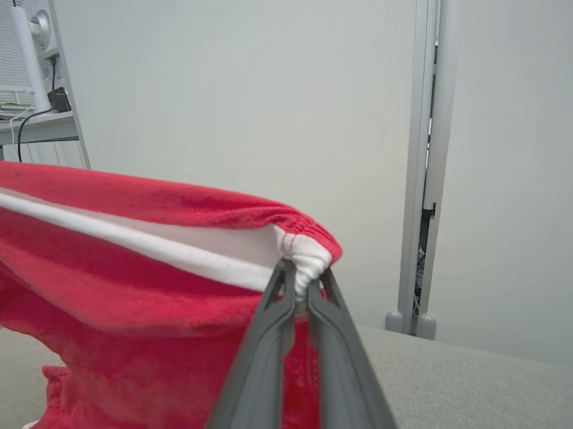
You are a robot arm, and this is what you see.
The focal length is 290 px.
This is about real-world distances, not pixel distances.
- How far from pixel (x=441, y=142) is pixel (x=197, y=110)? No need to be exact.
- around 22 inches
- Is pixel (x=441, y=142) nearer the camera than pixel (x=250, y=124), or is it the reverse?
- pixel (x=441, y=142)
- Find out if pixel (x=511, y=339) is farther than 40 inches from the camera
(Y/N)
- N
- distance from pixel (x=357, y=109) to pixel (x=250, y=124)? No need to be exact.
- around 9 inches
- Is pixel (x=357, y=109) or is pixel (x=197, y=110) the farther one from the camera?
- pixel (x=197, y=110)
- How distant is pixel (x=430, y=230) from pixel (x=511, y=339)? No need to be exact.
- around 11 inches
